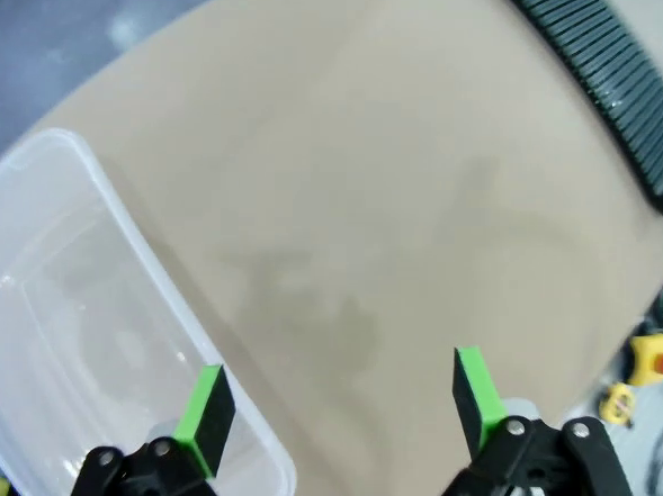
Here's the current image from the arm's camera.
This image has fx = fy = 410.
Checking: how far is point (74, 57) from my camera right now? [meters]
Answer: 1.242
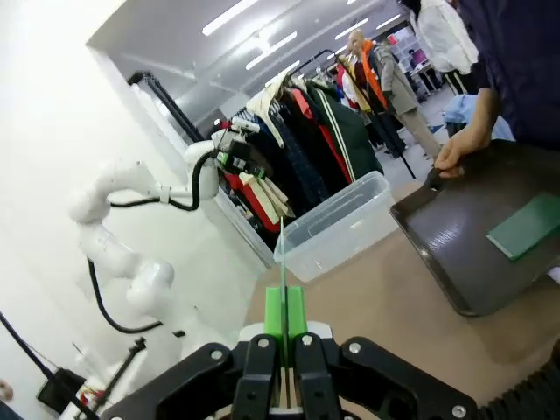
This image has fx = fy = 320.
Checking: how far is point (143, 156) from my camera right now? [meters]
Answer: 1.860
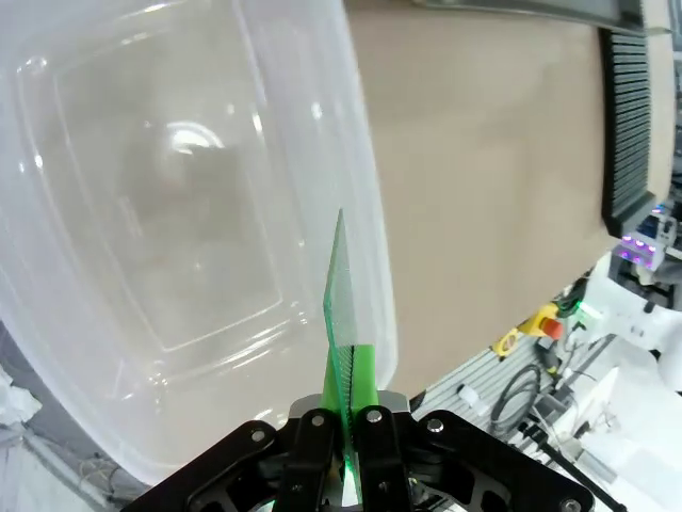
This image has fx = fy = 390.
Checking: how far is point (181, 138) from my camera right now? [meters]
Answer: 0.244
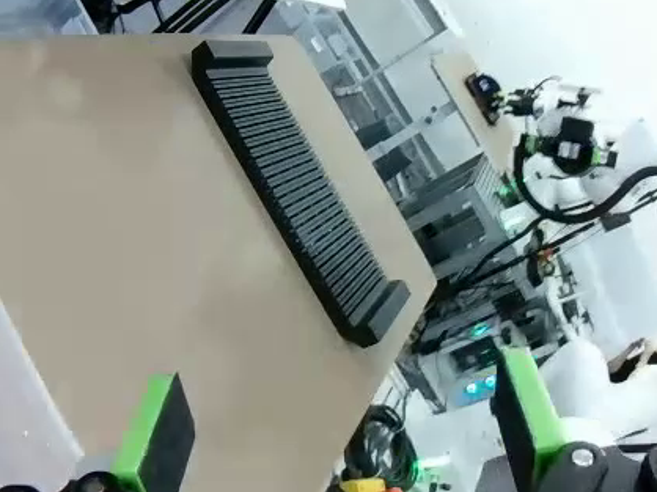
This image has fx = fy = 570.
Checking: how far is point (365, 58) from my camera right now? [meters]
Answer: 3.920
